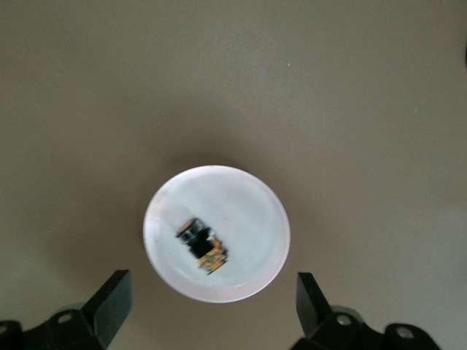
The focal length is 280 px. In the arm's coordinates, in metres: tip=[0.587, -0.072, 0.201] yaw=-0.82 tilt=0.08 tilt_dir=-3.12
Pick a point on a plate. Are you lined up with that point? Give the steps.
Plate: pixel (245, 214)
Where the gripper would land: (233, 195)
Gap right in the picture ≈ 0.015 m
Gap up in the picture ≈ -0.025 m
Picture right, in the arm's axes = (cos(yaw), sin(yaw)) = (cos(-0.82), sin(-0.82)) = (0.682, -0.731)
Picture up, in the arm's axes = (-sin(yaw), cos(yaw)) = (0.731, 0.682)
Move = gap right × picture right + gap up × picture up = 0.015 × (0.682, -0.731) + (-0.025) × (0.731, 0.682) = (-0.008, -0.028) m
New position = tip + move = (0.587, -0.072) + (-0.008, -0.028) = (0.579, -0.100) m
Distance to move = √((-0.008)² + (-0.028)²) = 0.029 m
Lined up (within 0.02 m)? 0.029 ≥ 0.02, so no
